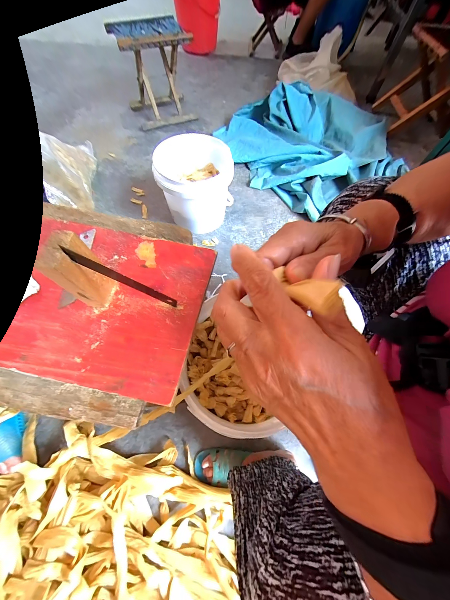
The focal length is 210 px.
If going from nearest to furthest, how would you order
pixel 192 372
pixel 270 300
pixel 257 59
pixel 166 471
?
pixel 270 300 < pixel 192 372 < pixel 166 471 < pixel 257 59

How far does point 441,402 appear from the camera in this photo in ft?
0.684

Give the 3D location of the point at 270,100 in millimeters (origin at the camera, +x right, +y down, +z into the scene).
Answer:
(206, -902, 970)

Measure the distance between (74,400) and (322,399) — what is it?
0.205m

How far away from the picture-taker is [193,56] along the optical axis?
50.18 inches

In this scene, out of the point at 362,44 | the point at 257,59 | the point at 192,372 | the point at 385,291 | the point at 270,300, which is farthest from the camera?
the point at 362,44

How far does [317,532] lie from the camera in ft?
0.598

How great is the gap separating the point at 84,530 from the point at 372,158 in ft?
5.270

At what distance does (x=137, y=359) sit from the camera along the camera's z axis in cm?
19.6

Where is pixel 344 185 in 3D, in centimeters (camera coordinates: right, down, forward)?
(51.3, -49.1, 91.5)

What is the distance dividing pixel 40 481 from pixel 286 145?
1.340 m

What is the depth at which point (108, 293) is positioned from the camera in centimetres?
21.6

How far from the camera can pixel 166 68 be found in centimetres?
95.9

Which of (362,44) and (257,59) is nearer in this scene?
(257,59)

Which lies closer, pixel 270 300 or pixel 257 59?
pixel 270 300

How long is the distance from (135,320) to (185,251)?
0.094m

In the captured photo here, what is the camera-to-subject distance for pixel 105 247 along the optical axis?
24.6cm

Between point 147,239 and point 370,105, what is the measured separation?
6.265 ft

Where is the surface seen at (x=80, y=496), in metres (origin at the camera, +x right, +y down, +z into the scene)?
(-0.290, 0.396, 0.430)

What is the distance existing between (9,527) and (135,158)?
4.103 ft

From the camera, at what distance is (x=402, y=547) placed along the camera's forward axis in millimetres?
97

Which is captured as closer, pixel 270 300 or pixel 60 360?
pixel 270 300

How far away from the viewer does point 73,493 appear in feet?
1.430
